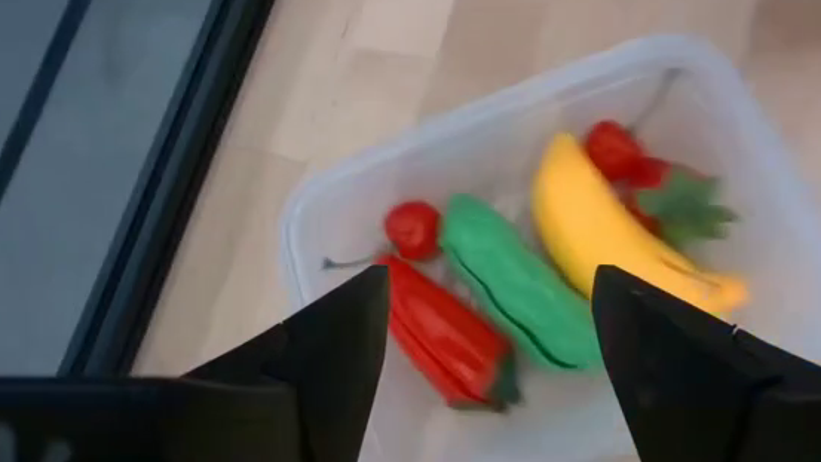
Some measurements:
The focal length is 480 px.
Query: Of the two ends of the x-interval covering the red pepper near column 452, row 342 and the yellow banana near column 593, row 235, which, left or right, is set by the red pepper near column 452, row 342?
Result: left
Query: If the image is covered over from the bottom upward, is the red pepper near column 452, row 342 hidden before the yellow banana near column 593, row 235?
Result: yes
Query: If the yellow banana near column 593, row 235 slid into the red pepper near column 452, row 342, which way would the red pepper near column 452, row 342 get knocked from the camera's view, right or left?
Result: left
